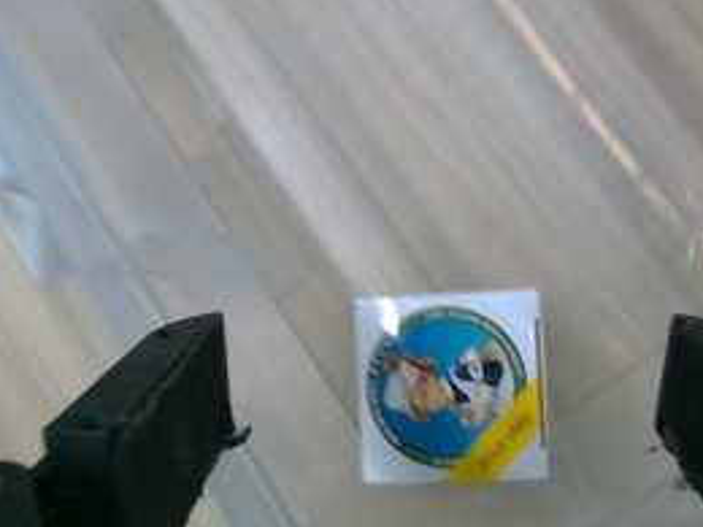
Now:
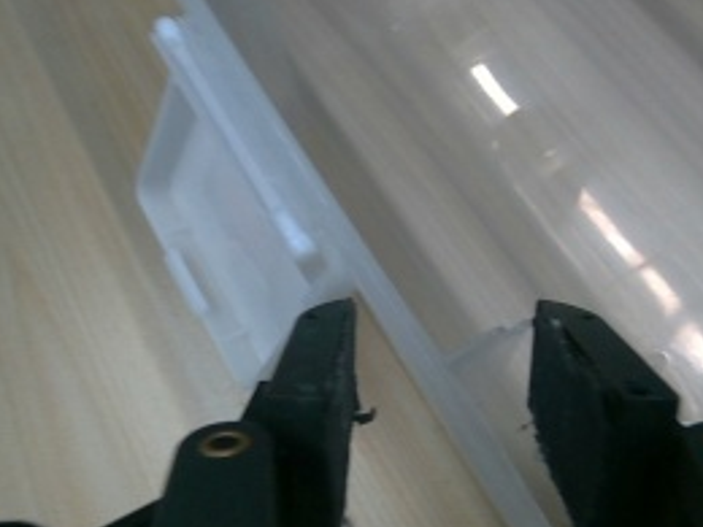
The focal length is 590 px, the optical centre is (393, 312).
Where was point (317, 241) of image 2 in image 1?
[8, 170]
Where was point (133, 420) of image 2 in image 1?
[6, 308]
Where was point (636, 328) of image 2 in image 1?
[444, 201]
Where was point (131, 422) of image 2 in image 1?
[4, 310]
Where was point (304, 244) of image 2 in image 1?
out of view
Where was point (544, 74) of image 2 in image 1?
out of view
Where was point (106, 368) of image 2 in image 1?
out of view
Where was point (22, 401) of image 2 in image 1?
out of view
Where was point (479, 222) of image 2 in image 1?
[301, 104]
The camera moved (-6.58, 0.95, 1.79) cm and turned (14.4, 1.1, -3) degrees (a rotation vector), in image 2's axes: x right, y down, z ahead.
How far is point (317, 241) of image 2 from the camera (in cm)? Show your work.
In image 1: (8, 170)
Lens distortion: small
Without the rotation = (8, 170) rotated by (-14.4, -1.1, 3) degrees = (8, 300)
Shift in x = 8 − 317 = -309 px
Pixels from centre = 8 − 393 = -385 px
Depth = (focal length × move right − pixels from centre × move ahead) ÷ shift = (590 × (-6.58) − (-385) × 1.79) ÷ (-309) = (-3882.2 − (-689.15)) ÷ (-309) = -3193.05 ÷ (-309) = 10.3 cm
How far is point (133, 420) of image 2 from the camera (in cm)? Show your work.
In image 1: (6, 308)
Lens distortion: small
Without the rotation = (6, 308) rotated by (-14.4, -1.1, 3) degrees = (-24, 438)
Shift in x = -24 − 133 = -157 px
Pixels from centre = -24 − 393 = -417 px
Depth = (focal length × move right − pixels from centre × move ahead) ÷ shift = (590 × (-6.58) − (-417) × 1.79) ÷ (-157) = (-3882.2 − (-746.43)) ÷ (-157) = -3135.77 ÷ (-157) = 20.0 cm
